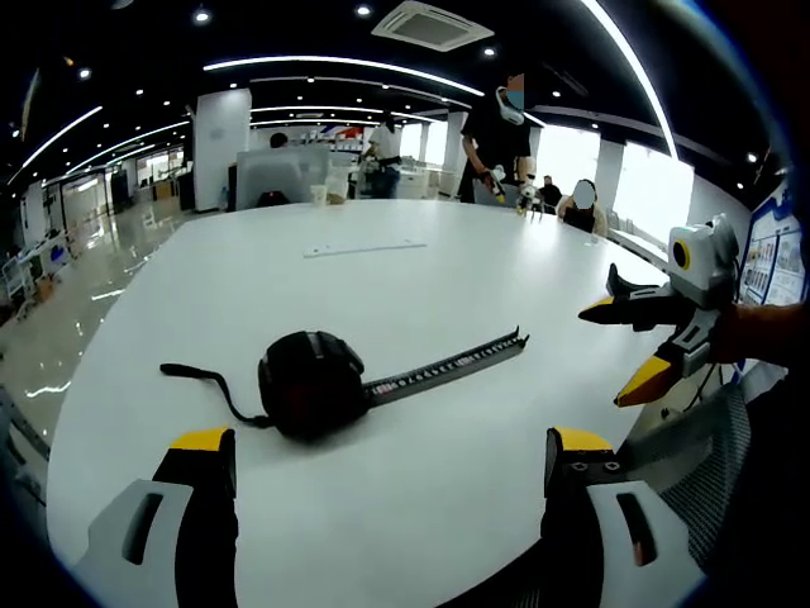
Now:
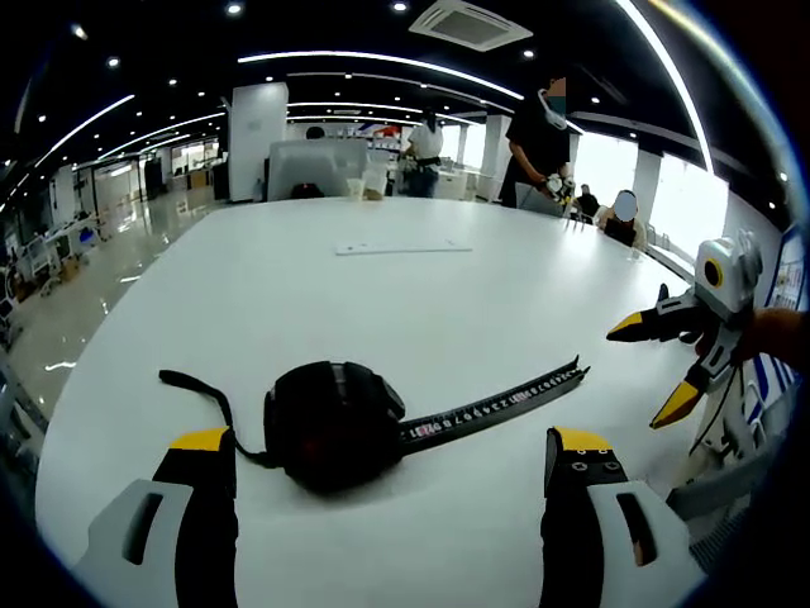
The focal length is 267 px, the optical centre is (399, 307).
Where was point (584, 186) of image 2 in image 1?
[546, 178]
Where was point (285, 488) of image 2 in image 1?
[277, 441]
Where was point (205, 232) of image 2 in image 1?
[182, 243]
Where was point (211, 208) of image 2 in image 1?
[179, 219]
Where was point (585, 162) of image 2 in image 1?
[547, 154]
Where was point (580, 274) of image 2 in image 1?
[531, 260]
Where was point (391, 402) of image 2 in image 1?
[352, 357]
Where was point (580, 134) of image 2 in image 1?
[541, 127]
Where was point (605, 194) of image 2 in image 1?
[566, 184]
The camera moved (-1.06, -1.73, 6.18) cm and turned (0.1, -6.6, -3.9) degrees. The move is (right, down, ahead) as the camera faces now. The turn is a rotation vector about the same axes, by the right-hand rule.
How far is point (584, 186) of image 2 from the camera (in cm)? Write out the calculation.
Match in image 1: (546, 178)
Lens distortion: too large to triangulate
Depth: about 392.4 cm
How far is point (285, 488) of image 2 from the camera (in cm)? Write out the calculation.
Match in image 1: (277, 441)
Lens distortion: too large to triangulate
Depth: about 14.8 cm
